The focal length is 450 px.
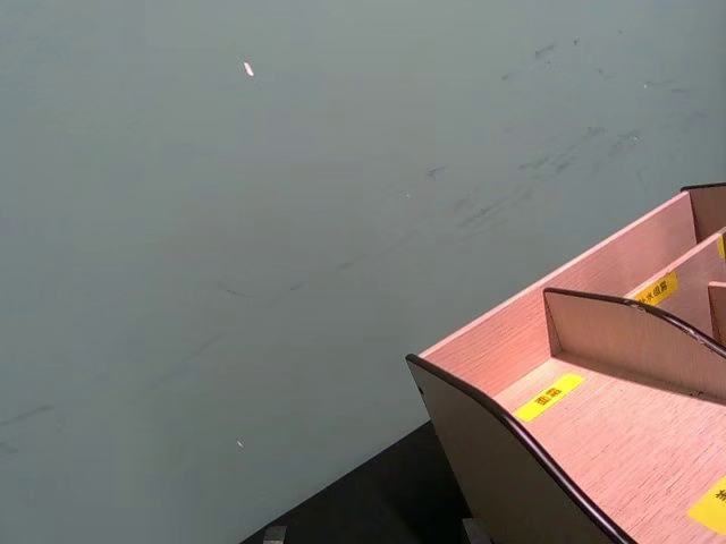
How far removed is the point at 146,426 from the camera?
14.13 inches

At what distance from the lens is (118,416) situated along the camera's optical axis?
35.1 centimetres

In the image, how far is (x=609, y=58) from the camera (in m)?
0.45

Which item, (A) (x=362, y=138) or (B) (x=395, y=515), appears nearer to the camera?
(B) (x=395, y=515)

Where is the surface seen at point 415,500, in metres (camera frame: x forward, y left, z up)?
(0.348, -0.040, -0.185)

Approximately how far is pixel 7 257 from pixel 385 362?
0.31 metres

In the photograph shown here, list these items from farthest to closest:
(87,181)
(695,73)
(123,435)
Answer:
(695,73)
(123,435)
(87,181)

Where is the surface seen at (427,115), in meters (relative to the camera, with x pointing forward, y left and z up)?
(0.398, -0.055, 0.134)

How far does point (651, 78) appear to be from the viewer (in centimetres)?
47.0

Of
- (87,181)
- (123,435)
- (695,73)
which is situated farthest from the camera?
(695,73)

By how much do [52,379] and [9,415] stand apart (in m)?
0.04

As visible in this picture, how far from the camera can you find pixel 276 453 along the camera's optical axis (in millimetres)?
396

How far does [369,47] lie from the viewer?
37.4cm

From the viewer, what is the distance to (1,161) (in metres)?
0.31

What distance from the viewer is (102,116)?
1.055 feet

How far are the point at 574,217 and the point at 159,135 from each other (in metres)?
0.40

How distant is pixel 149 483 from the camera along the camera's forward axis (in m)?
0.37

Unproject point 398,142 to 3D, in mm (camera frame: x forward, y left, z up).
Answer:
(393, -30, 108)

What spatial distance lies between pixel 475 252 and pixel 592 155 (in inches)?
6.53

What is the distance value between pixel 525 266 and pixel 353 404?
218mm

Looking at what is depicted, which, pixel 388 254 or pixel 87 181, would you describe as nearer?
pixel 87 181

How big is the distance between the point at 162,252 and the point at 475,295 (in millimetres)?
283

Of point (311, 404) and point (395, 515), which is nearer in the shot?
point (395, 515)
